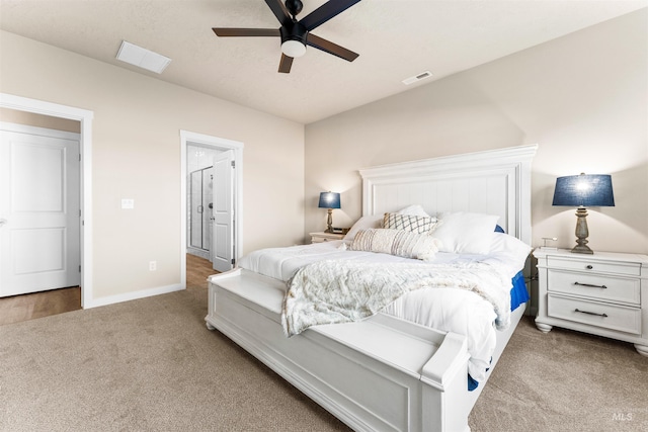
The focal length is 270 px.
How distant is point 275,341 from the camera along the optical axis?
5.63 ft

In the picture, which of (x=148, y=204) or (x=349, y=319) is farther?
(x=148, y=204)

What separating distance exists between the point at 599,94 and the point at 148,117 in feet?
15.1

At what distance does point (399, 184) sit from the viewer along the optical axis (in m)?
3.60

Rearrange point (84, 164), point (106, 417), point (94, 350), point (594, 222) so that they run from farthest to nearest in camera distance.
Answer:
point (84, 164) → point (594, 222) → point (94, 350) → point (106, 417)

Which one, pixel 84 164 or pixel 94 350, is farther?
pixel 84 164

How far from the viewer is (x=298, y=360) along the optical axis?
156 centimetres

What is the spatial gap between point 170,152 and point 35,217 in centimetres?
184

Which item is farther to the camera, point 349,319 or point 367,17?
point 367,17

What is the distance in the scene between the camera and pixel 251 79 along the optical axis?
10.9ft

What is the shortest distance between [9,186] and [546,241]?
5911 millimetres

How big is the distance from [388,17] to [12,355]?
381cm

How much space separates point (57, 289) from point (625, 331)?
5887mm

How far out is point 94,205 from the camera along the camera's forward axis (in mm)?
2932

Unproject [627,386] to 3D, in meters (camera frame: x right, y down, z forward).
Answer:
(1.78, 1.01, 1.61)

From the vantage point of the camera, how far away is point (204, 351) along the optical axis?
200 cm

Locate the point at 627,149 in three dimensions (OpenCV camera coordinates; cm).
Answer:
(253, -56, 228)

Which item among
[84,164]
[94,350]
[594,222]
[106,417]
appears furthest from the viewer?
[84,164]

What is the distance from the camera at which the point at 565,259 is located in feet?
7.32

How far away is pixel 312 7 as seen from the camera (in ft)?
7.10

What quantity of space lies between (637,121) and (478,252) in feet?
5.42

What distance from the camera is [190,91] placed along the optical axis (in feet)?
11.9

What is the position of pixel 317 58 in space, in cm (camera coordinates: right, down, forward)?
(-7, -165, 286)
